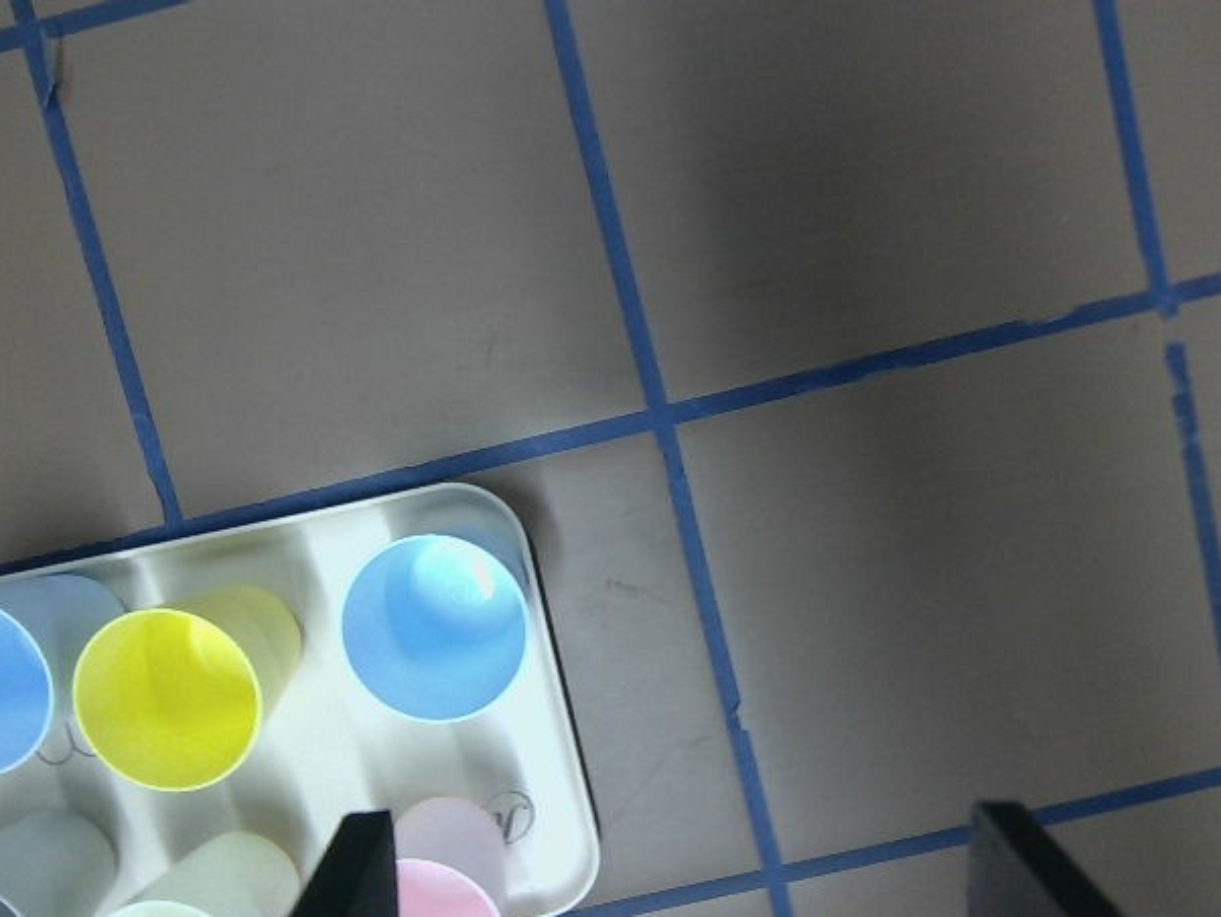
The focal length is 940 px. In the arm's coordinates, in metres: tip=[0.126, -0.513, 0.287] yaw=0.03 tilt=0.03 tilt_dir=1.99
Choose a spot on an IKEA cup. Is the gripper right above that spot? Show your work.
IKEA cup: at (23, 623)
Spot straight below the gripper: (641, 557)
Error right in the image: about -0.251 m
Error up in the image: about -0.008 m
Image right, in the arm's axes = (cos(yaw), sin(yaw)) = (cos(0.03), sin(0.03)) = (1.000, 0.030)
Image up, in the arm's axes = (-sin(yaw), cos(yaw)) = (-0.030, 1.000)
Move = error right * image right + error up * image up = -0.251 * (1.000, 0.030) + (-0.008) * (-0.030, 1.000) = (-0.251, -0.016) m
Goal = tip + move = (0.126, -0.513) + (-0.251, -0.016) = (-0.125, -0.529) m
Length of the move = sqrt((-0.251)^2 + (-0.016)^2) = 0.252 m
Lined up (within 0.02 m)? 0.252 >= 0.02, so no
